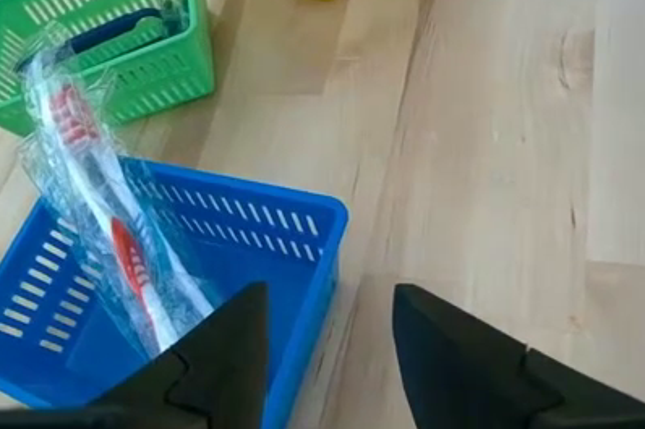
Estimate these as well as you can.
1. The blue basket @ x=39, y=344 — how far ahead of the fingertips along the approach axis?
125 mm.
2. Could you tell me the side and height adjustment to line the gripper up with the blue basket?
133 mm left, 91 mm down.
